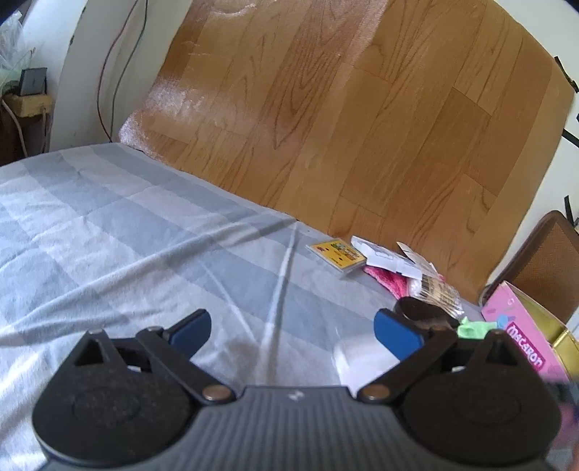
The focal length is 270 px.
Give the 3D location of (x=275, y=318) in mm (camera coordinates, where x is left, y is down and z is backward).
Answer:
(17, 59, -210)

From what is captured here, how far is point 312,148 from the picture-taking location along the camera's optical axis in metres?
0.426

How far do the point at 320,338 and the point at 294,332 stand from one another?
0.075 ft

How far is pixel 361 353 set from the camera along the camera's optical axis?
213 mm

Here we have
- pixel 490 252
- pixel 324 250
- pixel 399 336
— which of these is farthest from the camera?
pixel 490 252

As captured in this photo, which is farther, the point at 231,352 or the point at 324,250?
the point at 324,250

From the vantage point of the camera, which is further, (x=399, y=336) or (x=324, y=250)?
(x=324, y=250)

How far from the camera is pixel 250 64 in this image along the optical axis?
1.246 ft

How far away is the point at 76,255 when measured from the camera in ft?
0.533

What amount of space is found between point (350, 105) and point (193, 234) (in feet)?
1.033

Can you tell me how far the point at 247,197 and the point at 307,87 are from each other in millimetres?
211

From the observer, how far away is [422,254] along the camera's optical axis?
46.8cm

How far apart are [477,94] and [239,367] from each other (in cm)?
50.3

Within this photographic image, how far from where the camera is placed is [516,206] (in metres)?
0.388

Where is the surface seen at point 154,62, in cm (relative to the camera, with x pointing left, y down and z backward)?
(29.2, -37.7, -39.5)

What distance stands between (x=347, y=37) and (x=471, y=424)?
1.556 feet

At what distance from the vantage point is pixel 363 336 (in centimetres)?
23.2

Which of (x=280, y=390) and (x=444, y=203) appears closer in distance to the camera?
(x=280, y=390)

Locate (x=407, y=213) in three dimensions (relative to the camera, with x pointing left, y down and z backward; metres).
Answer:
(-0.198, -0.057, -0.444)

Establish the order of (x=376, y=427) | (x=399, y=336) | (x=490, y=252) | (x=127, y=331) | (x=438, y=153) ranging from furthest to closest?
(x=490, y=252), (x=438, y=153), (x=127, y=331), (x=399, y=336), (x=376, y=427)

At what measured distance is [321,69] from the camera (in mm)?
364

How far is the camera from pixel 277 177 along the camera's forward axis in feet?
1.441

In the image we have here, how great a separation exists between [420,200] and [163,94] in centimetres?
52.4
